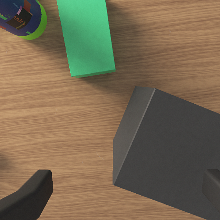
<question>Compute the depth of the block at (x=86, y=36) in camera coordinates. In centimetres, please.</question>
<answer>Looks like 16.2 cm.</answer>
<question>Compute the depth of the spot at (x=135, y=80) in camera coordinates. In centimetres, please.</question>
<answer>Looks like 20.0 cm.</answer>
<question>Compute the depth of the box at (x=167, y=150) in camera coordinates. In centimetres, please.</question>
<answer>Looks like 11.2 cm.</answer>
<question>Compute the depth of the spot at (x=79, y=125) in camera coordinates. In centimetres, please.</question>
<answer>Looks like 21.1 cm.</answer>
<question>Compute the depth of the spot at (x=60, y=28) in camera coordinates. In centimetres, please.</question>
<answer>Looks like 19.2 cm.</answer>
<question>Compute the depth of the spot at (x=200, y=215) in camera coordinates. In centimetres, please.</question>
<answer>Looks like 11.9 cm.</answer>
